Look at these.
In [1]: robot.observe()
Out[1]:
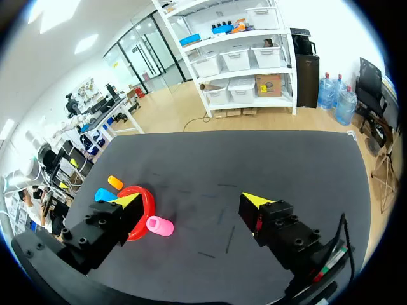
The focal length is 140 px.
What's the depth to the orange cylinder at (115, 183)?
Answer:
About 39.6cm
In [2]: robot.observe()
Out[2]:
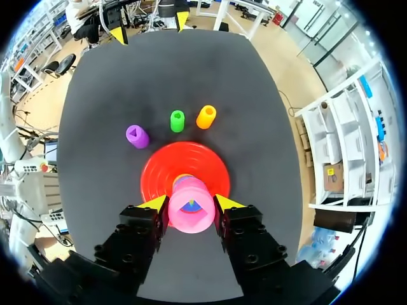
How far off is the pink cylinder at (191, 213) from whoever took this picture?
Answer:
About 7.9cm
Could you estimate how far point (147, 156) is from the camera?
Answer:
About 26.0cm
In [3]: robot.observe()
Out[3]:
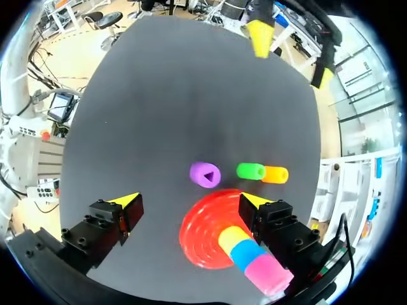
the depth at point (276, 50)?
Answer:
About 111.9cm
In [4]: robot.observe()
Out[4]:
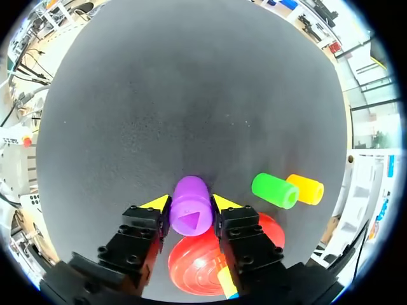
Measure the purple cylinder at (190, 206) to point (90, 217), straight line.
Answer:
About 14.9cm
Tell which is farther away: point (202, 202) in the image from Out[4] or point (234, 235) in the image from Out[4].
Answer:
Point (202, 202) in the image from Out[4]
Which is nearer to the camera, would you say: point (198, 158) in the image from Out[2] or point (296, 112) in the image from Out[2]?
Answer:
Point (198, 158) in the image from Out[2]
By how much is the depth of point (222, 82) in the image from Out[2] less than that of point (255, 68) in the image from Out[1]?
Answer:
73.0cm
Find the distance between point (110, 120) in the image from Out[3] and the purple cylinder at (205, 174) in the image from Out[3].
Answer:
About 18.4cm
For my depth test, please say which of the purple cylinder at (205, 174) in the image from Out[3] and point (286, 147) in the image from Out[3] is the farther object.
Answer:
Point (286, 147) in the image from Out[3]
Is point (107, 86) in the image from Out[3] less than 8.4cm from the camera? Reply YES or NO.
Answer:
NO
